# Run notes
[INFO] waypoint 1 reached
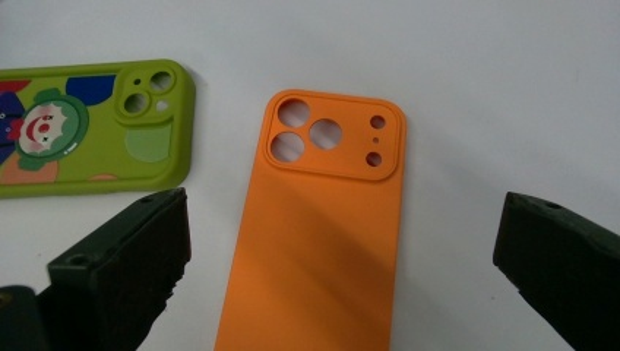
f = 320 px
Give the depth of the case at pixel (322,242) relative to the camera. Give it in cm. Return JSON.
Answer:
{"value_cm": 15}
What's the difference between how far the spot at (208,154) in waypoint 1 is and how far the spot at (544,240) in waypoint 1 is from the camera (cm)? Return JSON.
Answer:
{"value_cm": 10}
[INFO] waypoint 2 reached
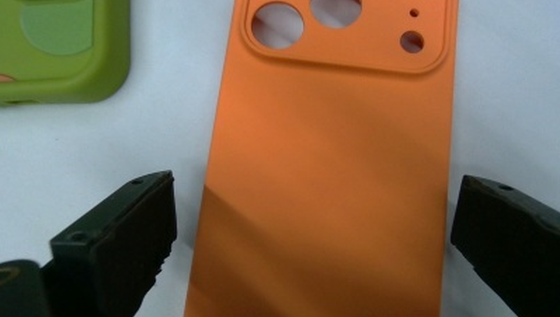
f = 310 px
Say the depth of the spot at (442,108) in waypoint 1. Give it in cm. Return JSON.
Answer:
{"value_cm": 18}
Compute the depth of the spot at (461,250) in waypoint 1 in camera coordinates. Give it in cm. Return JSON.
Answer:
{"value_cm": 15}
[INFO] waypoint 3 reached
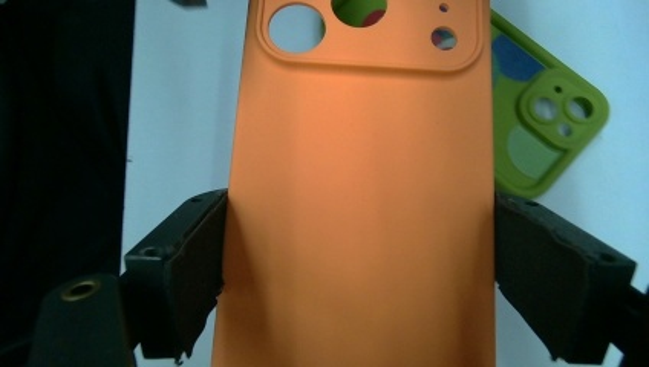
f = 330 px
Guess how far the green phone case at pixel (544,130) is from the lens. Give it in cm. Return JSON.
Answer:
{"value_cm": 17}
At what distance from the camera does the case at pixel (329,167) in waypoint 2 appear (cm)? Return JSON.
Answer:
{"value_cm": 9}
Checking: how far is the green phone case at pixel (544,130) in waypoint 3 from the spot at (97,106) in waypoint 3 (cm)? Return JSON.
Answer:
{"value_cm": 29}
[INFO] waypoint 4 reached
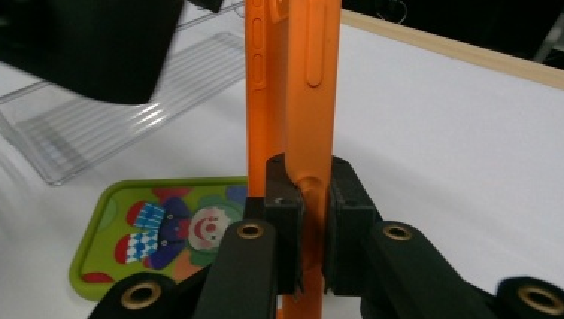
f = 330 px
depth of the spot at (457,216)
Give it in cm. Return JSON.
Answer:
{"value_cm": 21}
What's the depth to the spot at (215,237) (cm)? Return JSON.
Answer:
{"value_cm": 19}
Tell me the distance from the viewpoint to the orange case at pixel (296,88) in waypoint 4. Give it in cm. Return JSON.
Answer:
{"value_cm": 7}
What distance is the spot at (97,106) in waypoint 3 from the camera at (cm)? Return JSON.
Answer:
{"value_cm": 25}
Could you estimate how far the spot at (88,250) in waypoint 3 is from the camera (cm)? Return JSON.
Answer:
{"value_cm": 24}
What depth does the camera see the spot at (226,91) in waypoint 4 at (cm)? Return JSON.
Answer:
{"value_cm": 31}
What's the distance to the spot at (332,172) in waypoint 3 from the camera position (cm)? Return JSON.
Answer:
{"value_cm": 8}
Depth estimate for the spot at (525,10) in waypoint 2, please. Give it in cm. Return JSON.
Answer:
{"value_cm": 11}
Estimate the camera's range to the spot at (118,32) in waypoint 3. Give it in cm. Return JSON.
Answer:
{"value_cm": 25}
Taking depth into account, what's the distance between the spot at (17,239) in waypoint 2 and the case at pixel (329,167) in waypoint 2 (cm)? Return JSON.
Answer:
{"value_cm": 11}
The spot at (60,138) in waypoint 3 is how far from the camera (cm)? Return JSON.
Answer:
{"value_cm": 23}
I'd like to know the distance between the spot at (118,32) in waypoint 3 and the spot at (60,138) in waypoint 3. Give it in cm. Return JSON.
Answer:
{"value_cm": 9}
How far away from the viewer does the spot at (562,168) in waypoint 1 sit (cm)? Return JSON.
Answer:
{"value_cm": 16}
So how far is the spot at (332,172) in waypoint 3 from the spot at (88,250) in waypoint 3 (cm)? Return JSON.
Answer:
{"value_cm": 24}
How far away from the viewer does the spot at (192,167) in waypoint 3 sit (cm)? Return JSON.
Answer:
{"value_cm": 18}
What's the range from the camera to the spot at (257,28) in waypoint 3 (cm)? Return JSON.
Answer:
{"value_cm": 9}
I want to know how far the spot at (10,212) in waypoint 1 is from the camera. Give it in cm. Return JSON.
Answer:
{"value_cm": 17}
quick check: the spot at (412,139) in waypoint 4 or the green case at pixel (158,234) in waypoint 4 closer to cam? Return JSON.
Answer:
{"value": "green case at pixel (158,234) in waypoint 4"}
